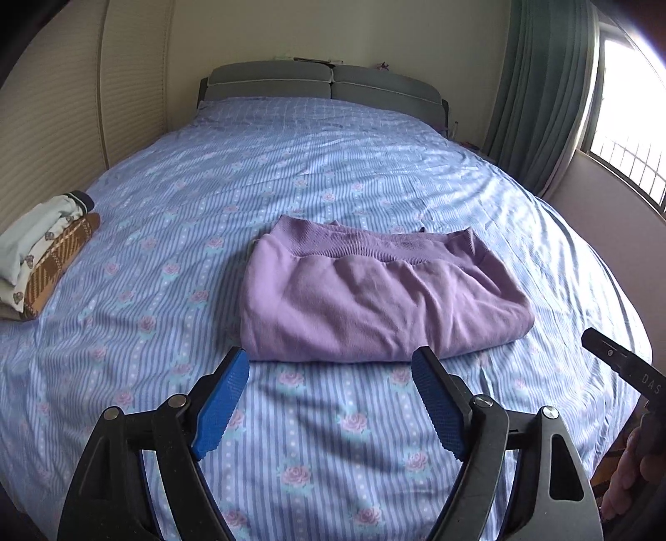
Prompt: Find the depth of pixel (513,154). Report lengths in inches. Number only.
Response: 59.0

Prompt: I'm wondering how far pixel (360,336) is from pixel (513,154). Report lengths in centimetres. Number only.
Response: 225.3

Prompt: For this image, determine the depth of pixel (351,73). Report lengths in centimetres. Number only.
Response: 138.4

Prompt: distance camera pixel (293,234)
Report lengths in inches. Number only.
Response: 12.4

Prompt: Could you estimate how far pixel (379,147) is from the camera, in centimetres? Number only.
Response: 72.4

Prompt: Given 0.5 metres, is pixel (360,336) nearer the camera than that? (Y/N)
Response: Y.

